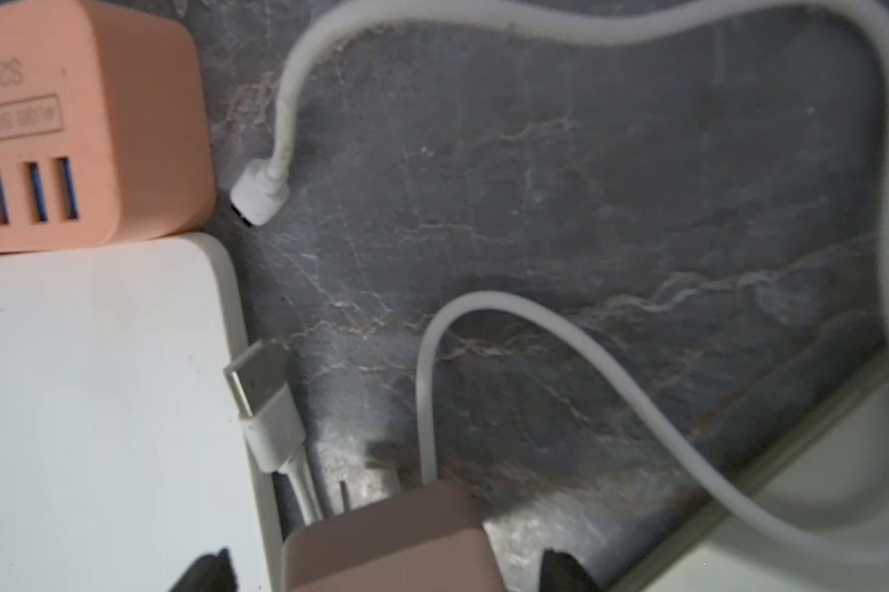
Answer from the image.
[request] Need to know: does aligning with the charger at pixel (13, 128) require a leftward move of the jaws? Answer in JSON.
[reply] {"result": true}
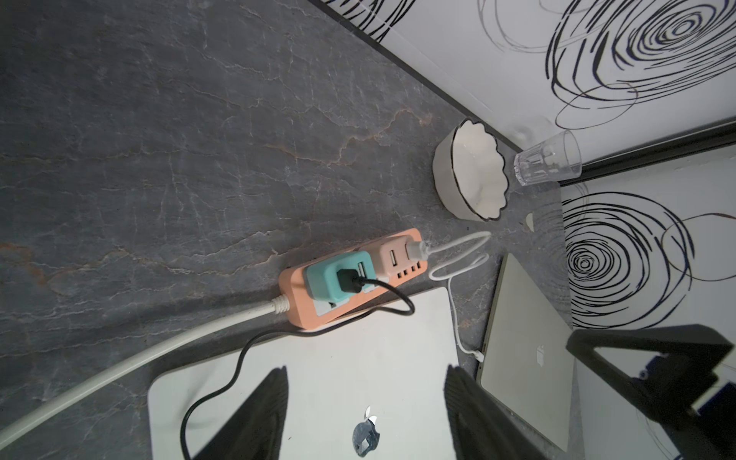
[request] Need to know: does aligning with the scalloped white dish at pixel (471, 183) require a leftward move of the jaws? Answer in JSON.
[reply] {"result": false}
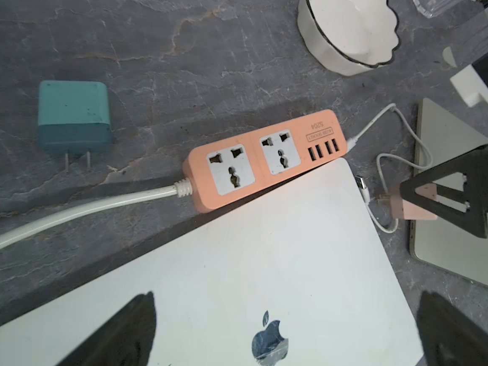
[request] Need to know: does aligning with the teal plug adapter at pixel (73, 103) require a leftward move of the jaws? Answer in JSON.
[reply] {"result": true}
